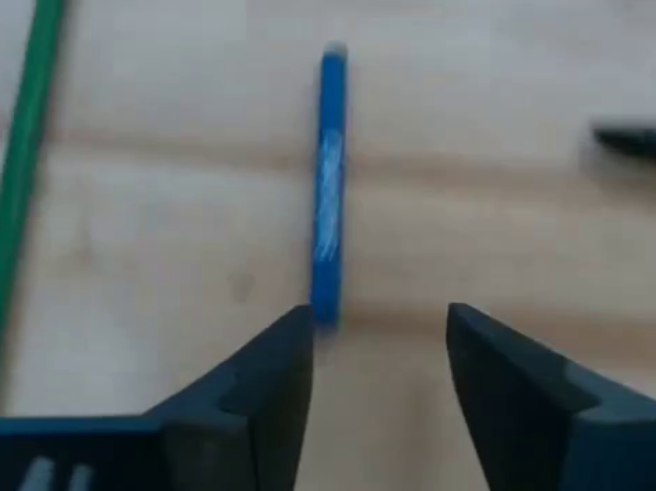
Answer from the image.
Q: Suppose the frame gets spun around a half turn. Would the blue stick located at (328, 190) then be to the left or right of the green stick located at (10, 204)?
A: left
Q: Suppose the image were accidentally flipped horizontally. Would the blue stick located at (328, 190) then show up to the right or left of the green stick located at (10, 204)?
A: left
